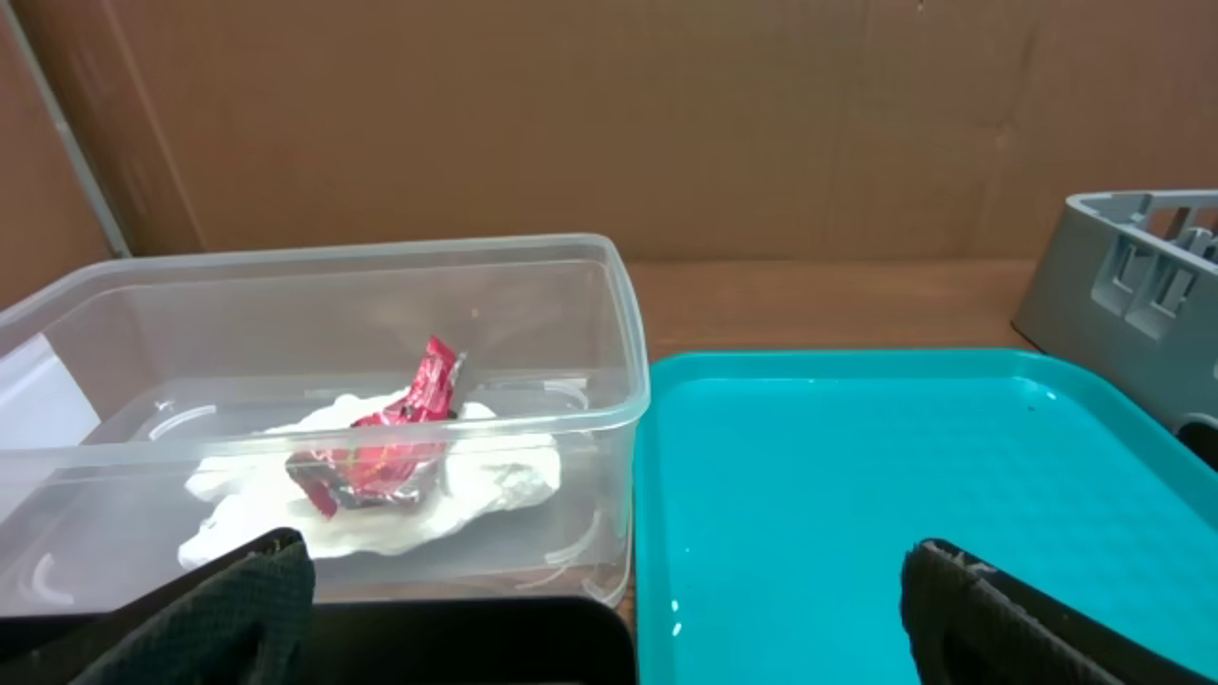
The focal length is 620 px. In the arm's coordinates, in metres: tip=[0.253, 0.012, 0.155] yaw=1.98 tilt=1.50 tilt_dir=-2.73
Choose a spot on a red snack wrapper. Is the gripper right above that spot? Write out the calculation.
Red snack wrapper: at (349, 478)
Spot straight below the gripper: below the picture
Error right in the picture ≈ -0.114 m
Error up in the picture ≈ 0.134 m
Picture right, in the arm's axes = (cos(yaw), sin(yaw)) = (cos(1.98), sin(1.98)) = (-0.398, 0.917)
Picture up, in the arm's axes = (-sin(yaw), cos(yaw)) = (-0.917, -0.398)
Move = error right × picture right + error up × picture up = -0.114 × (-0.398, 0.917) + 0.134 × (-0.917, -0.398) = (-0.078, -0.158) m
Goal = tip + move = (0.253, 0.012) + (-0.078, -0.158) = (0.175, -0.146) m
Length of the move = √((-0.078)² + (-0.158)²) = 0.176 m
Lined up (within 0.02 m)? 0.176 ≥ 0.02, so no
